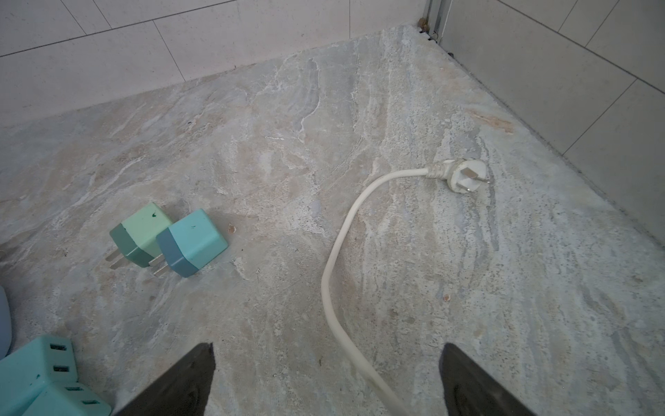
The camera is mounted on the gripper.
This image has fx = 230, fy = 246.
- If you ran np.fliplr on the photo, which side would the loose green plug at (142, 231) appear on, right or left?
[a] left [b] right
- b
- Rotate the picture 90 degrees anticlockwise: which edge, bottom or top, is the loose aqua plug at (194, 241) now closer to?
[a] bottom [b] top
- a
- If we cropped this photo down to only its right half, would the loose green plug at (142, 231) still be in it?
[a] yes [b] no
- b
